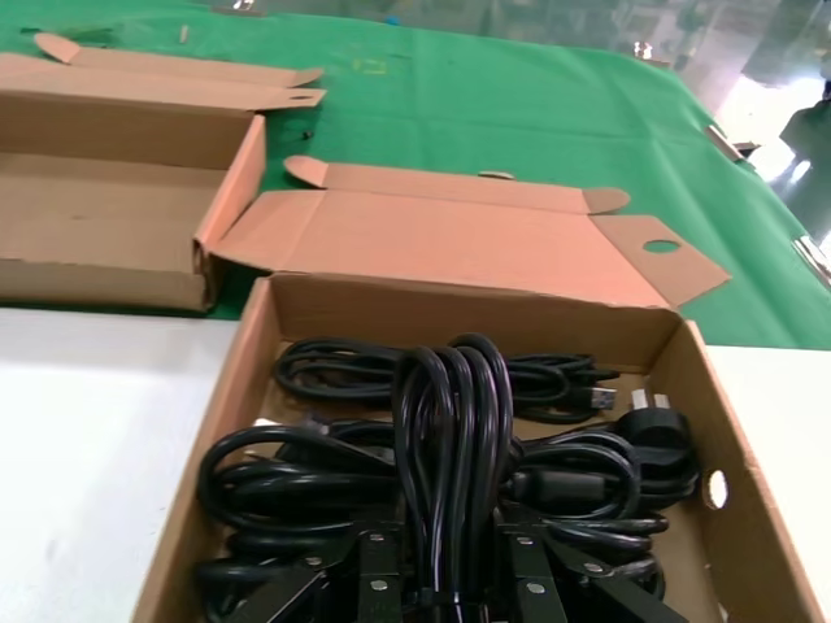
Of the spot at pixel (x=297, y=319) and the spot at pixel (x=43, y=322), the spot at pixel (x=43, y=322) is lower.
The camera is twenty-five centimetres above the table.
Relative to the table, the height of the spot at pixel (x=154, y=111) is four centimetres.
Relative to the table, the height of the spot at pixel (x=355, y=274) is five centimetres.
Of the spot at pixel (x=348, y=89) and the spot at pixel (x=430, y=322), the spot at pixel (x=348, y=89) is lower.
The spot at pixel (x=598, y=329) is four centimetres above the table.
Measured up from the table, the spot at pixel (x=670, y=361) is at three centimetres.
